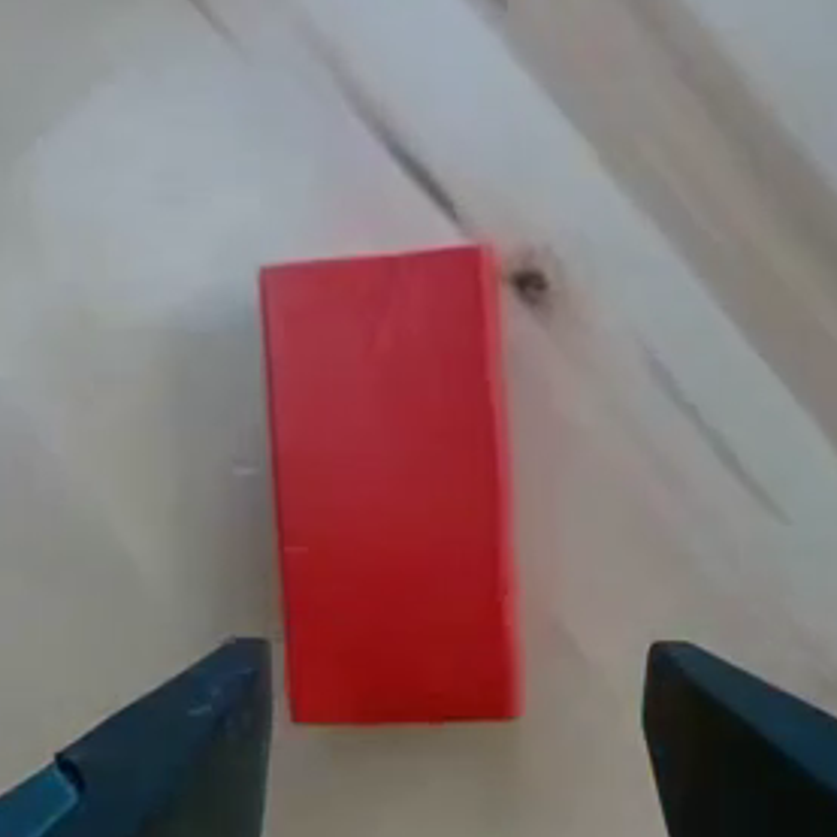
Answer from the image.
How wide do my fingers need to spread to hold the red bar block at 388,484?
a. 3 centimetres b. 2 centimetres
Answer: a
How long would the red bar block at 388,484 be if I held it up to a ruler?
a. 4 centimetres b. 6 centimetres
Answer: b
